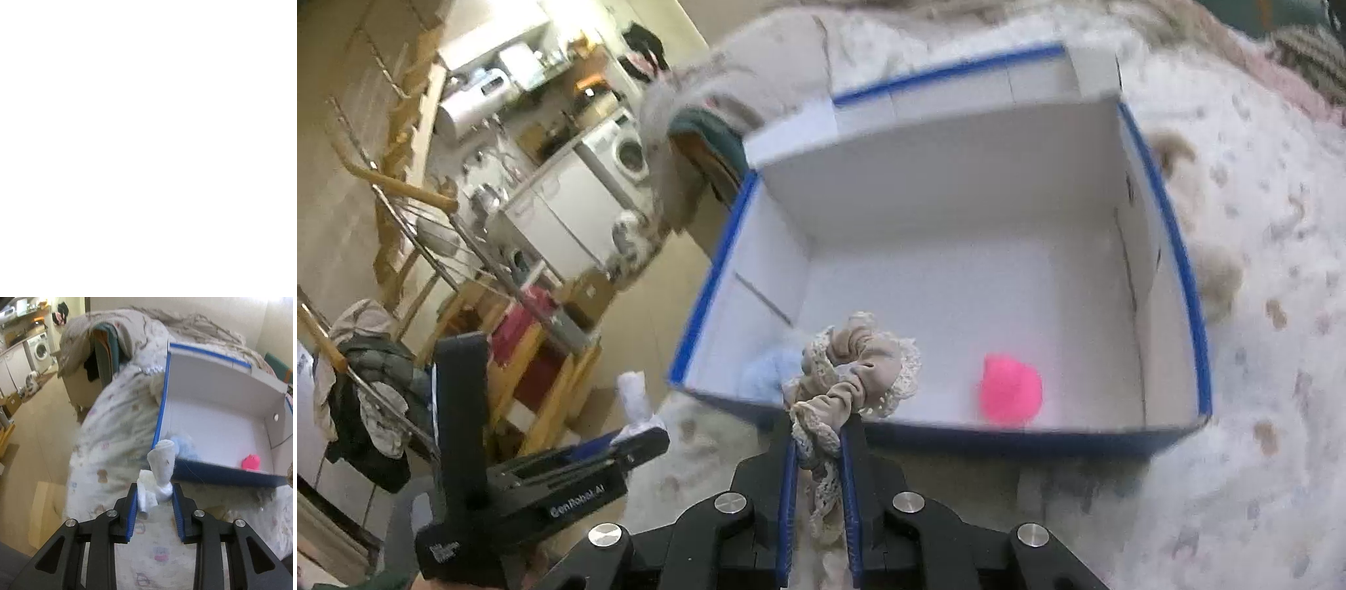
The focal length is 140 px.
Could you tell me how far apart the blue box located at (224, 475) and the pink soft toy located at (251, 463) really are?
4.8 inches

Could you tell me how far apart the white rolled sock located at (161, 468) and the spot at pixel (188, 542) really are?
2.2 inches

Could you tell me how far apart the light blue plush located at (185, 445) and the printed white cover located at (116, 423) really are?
6.7 inches

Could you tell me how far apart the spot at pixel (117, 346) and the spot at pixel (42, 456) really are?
34.4 inches

